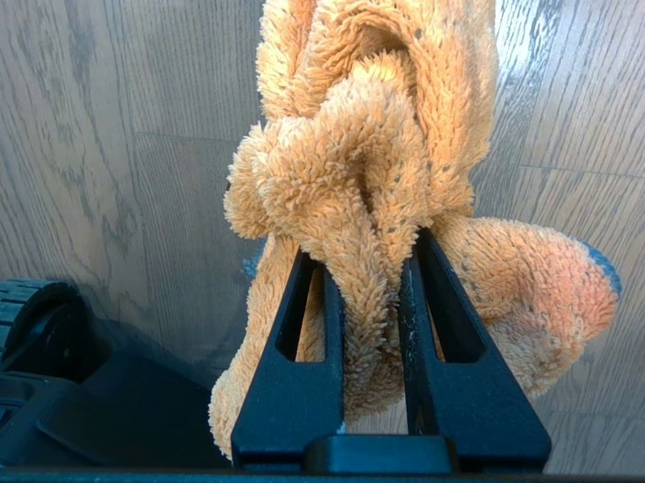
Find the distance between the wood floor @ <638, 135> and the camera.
The depth is 40.9 centimeters.
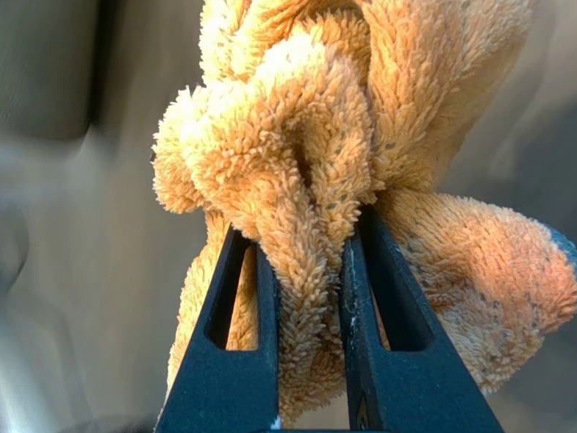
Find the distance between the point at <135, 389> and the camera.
The depth is 70.2 centimeters.
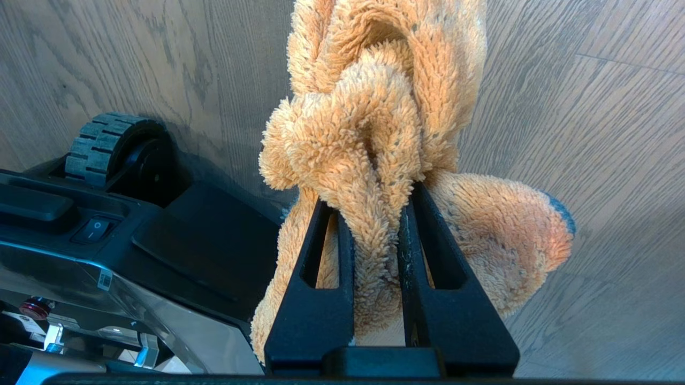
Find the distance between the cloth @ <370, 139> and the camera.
The depth is 9.4 centimeters.
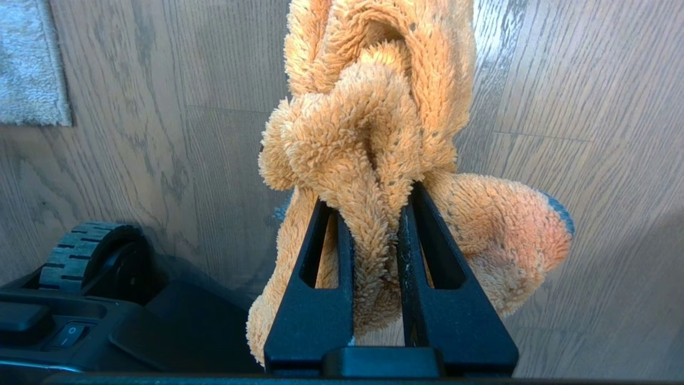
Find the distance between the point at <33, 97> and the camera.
The depth is 42.1 centimeters.
